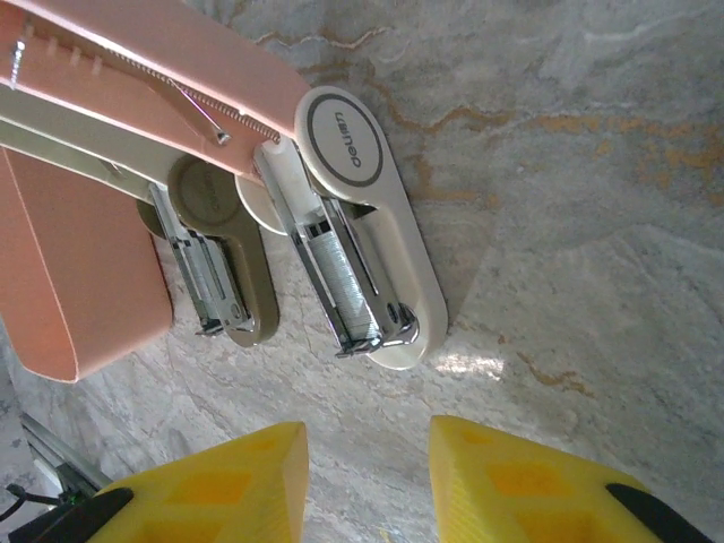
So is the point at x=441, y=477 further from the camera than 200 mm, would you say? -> Nope.
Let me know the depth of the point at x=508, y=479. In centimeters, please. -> 7.0 cm.
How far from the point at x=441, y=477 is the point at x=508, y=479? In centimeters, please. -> 1.5 cm.
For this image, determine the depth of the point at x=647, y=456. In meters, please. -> 0.084 m.
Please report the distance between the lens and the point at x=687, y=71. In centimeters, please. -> 6.6 cm.
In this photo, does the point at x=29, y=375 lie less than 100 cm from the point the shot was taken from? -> Yep.
